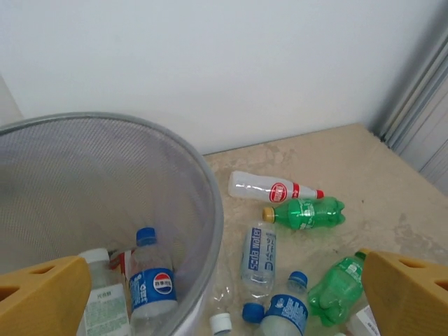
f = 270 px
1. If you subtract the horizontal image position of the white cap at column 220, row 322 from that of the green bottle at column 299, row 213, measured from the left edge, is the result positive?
Yes.
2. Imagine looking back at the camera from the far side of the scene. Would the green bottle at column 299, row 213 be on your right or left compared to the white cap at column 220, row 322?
Left.
